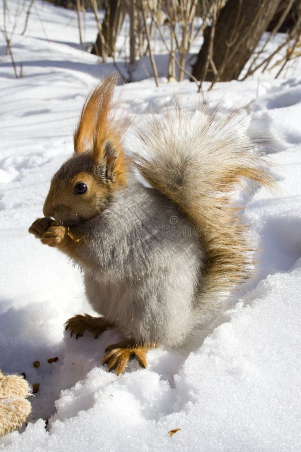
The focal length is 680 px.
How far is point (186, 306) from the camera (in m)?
0.478
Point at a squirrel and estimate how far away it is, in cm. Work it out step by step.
Position in the image: (155, 223)
Edges: (121, 372), (175, 99)
Span in pixels = sqrt((175 - 121)^2 + (372 - 99)^2) = 278 px
True span: about 19.5 cm
Depth = focal length * true span / span in pixels = 680 * 19.5 / 278 = 47.7 cm
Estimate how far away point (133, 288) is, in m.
0.470
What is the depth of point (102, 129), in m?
0.471
